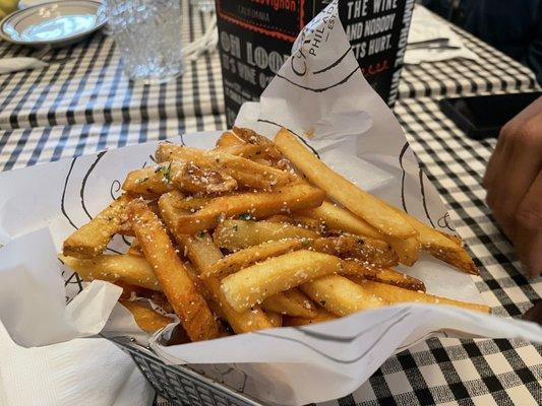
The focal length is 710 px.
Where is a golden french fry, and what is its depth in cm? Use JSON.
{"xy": [250, 206], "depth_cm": 34.9}
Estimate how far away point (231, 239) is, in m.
0.338
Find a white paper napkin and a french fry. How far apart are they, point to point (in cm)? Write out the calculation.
White paper napkin: pixel (433, 32), depth ≈ 73.9 cm
French fry: pixel (325, 246), depth ≈ 34.3 cm
Offset across the image ≈ 24.3 cm
Depth offset = 73.9 - 34.3 = 39.6 cm
Distance = √(offset across the image² + depth offset²) = √(24.3² + 39.6²) = 46.5 cm
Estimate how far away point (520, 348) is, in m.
0.378
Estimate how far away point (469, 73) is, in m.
0.664
